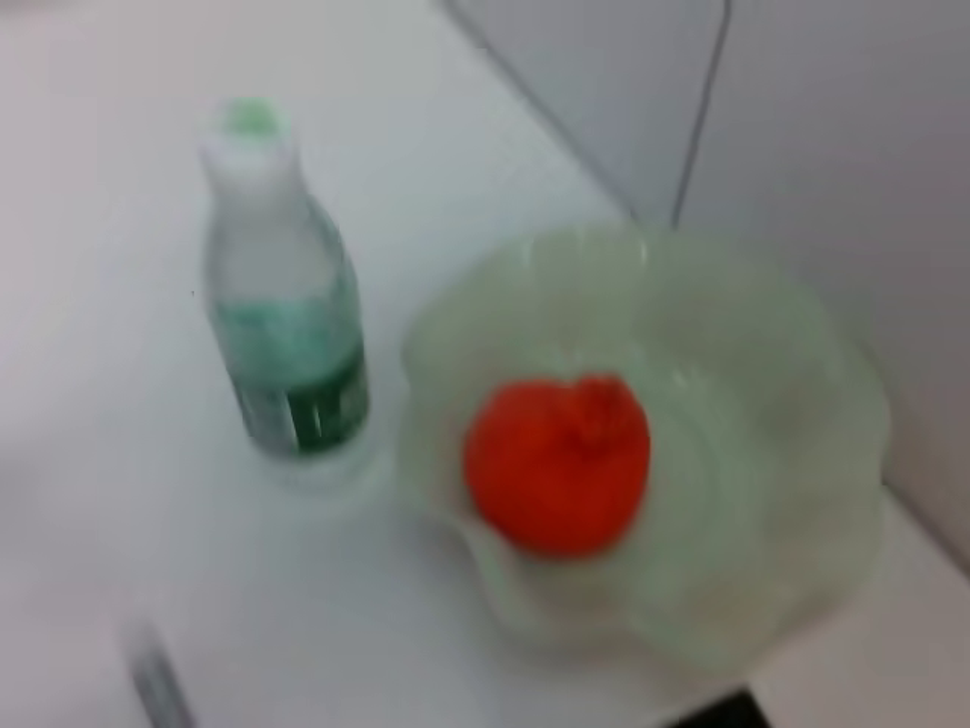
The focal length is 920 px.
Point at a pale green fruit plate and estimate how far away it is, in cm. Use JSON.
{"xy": [788, 381], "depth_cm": 44.3}
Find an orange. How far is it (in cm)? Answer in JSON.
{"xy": [560, 463], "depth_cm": 38.7}
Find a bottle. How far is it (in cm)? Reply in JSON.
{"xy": [290, 342], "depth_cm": 36.2}
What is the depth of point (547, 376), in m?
0.47
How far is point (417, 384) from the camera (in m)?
0.41
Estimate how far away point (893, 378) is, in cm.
41.7
